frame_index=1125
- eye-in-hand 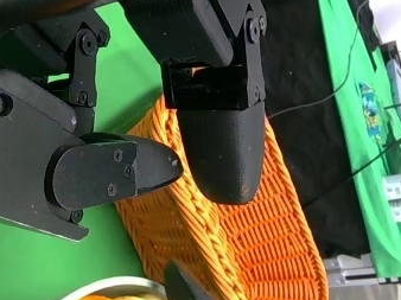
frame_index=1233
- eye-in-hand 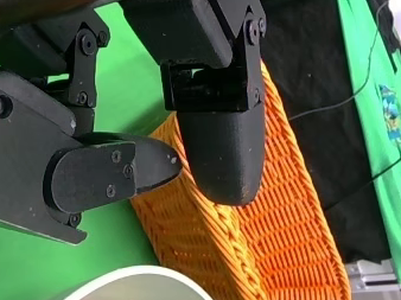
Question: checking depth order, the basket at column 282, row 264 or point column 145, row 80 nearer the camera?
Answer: point column 145, row 80

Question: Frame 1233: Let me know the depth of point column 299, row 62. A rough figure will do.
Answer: 937 millimeters

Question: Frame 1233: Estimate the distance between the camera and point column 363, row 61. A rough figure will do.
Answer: 932 millimeters

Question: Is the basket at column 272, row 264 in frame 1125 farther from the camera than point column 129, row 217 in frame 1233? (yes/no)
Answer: yes

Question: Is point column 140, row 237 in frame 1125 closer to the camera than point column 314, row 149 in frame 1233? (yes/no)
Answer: yes

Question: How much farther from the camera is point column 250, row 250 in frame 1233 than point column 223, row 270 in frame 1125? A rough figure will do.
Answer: 180 millimeters

